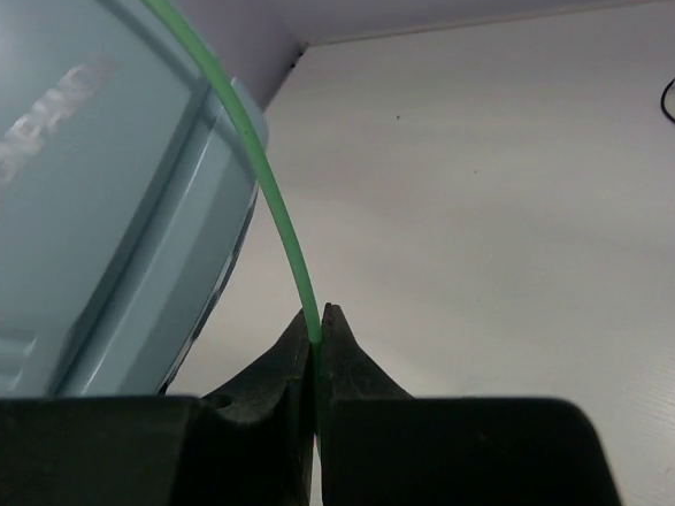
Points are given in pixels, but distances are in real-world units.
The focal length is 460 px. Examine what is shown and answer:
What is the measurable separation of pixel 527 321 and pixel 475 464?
1.254ft

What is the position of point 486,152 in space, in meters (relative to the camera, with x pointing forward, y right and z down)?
(0.496, 0.163, -0.110)

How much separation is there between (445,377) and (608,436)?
0.415ft

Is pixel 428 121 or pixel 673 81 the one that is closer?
pixel 673 81

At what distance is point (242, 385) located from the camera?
0.271 ft

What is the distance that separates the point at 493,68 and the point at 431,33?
0.155 meters

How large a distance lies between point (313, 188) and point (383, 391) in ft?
1.829

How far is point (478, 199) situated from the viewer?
470 millimetres

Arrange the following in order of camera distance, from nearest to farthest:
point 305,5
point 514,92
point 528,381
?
1. point 528,381
2. point 514,92
3. point 305,5

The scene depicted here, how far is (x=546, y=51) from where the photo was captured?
530 mm

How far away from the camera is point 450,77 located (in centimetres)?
59.5

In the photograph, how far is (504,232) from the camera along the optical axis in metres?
0.434

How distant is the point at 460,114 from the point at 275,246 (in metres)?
0.285

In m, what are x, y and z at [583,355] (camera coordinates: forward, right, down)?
(0.343, 0.188, 0.079)

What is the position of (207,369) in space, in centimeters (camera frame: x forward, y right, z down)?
(54.9, -15.8, 14.2)

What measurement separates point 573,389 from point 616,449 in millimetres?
47

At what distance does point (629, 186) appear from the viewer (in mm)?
393

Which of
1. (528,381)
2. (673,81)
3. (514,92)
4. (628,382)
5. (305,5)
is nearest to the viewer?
(628,382)

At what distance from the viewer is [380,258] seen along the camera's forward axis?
49.8 cm

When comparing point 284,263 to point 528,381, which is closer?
point 528,381

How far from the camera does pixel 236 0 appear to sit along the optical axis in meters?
0.794

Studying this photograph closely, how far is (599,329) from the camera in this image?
0.347m
